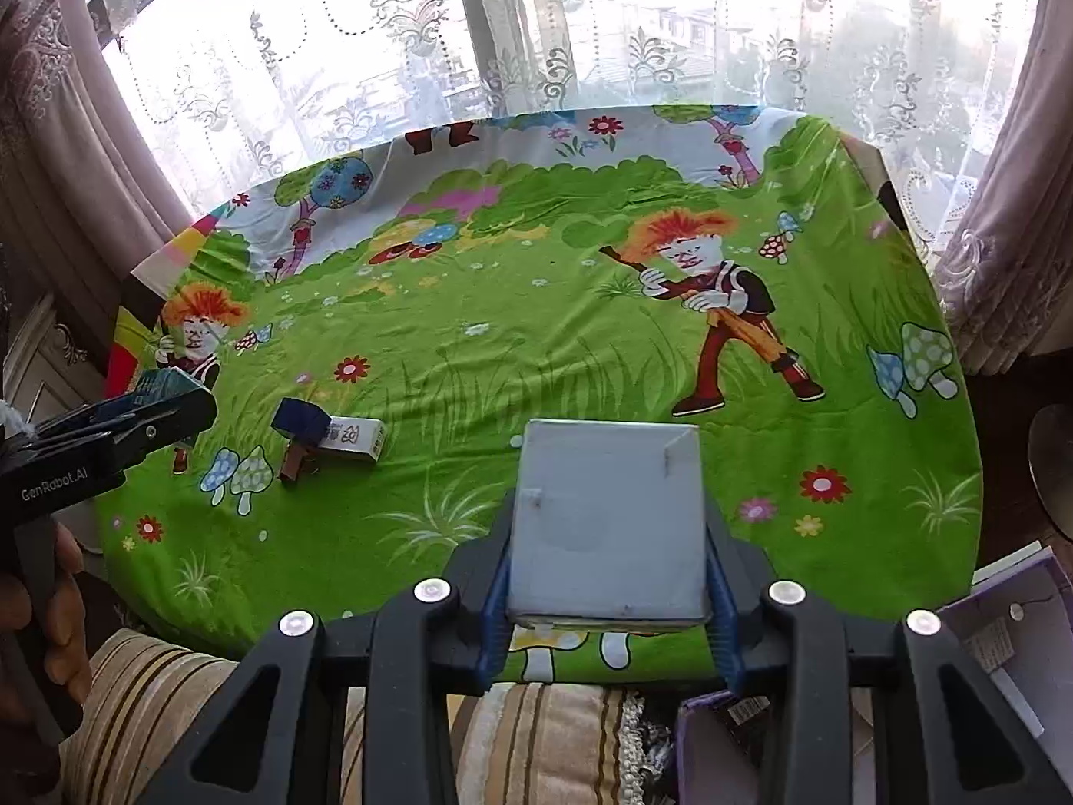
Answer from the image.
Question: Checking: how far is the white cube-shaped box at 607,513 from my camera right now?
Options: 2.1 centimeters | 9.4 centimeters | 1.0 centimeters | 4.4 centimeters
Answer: 9.4 centimeters

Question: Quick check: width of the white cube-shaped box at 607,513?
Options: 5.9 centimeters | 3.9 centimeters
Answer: 3.9 centimeters

